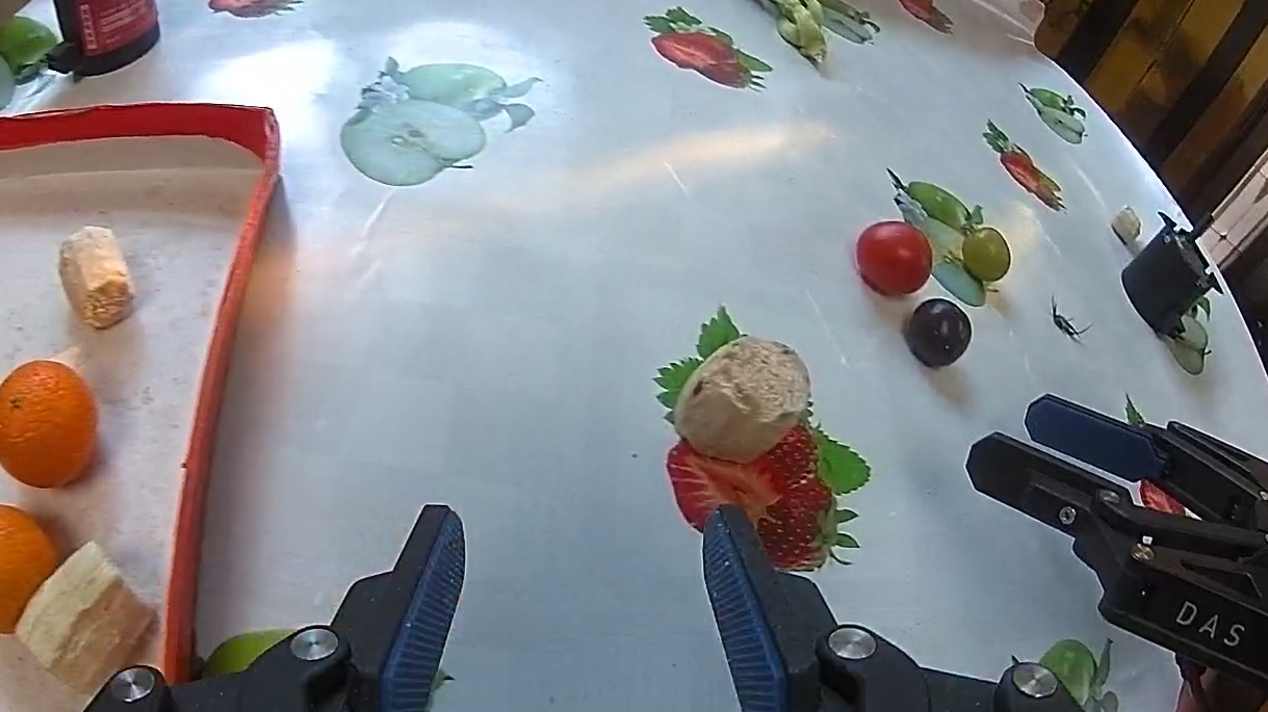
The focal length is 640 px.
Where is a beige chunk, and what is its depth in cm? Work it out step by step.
Location: (744, 398)
Edge pixels: (695, 447), (792, 350)
Apparent span = √((792 − 695)² + (447 − 350)²) = 137 px
Actual span ≈ 4.2 cm
Depth = focal length × actual span ÷ apparent span = 640 × 4.2 ÷ 137 = 19.6 cm
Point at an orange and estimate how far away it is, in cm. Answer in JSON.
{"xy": [44, 417], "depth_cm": 12.4}
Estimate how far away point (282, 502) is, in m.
0.16
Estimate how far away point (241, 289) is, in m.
0.18
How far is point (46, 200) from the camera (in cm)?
18.9
